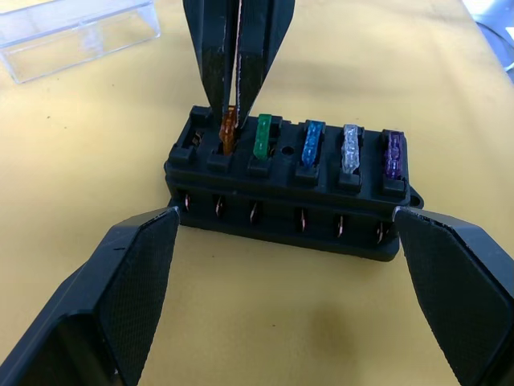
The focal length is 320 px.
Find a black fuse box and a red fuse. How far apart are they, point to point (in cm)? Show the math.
Black fuse box: pixel (277, 200), depth ≈ 11.9 cm
Red fuse: pixel (227, 133), depth ≈ 12.0 cm
Gap in the image plane ≈ 3.2 cm
Depth gap = 12.0 - 11.9 = 0.1 cm
Distance = √(gap in the image plane² + depth gap²) = √(3.2² + 0.1²) = 3.2 cm
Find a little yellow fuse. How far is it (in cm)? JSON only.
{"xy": [261, 145], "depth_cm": 11.8}
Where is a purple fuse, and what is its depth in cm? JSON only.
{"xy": [393, 170], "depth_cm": 11.3}
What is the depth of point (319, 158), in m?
0.121
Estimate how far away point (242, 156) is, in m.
0.122
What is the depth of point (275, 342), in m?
0.106
